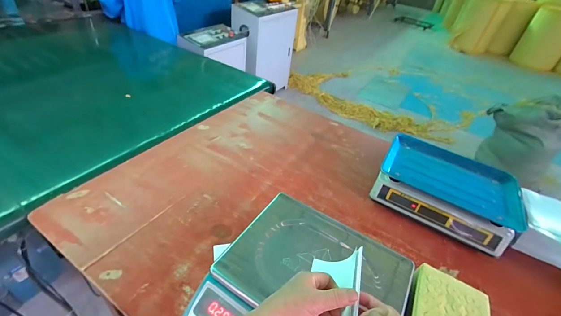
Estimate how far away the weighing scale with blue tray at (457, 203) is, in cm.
75.7
